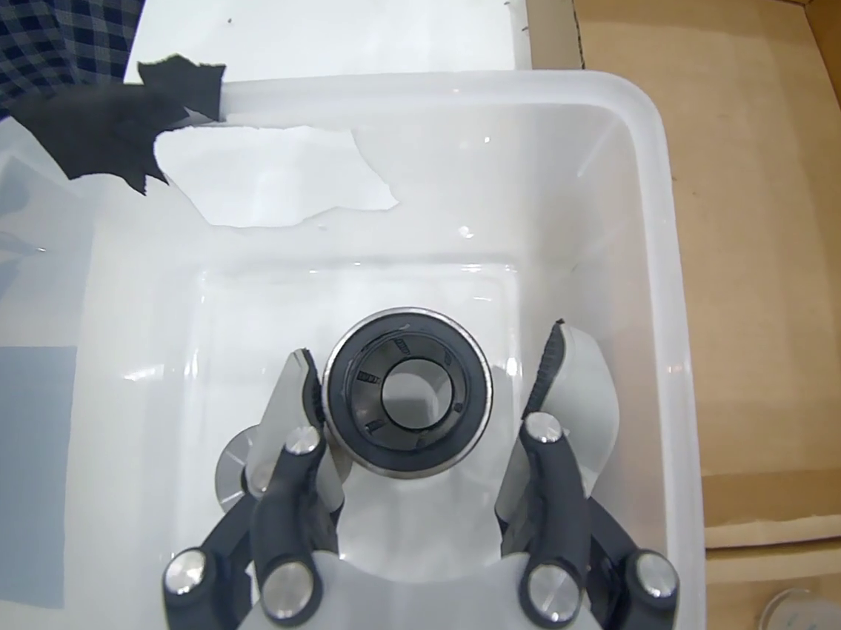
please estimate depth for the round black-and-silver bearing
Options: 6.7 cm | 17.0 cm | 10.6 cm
10.6 cm
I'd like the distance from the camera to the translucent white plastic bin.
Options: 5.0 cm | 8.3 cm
8.3 cm
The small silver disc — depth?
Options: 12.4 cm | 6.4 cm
12.4 cm
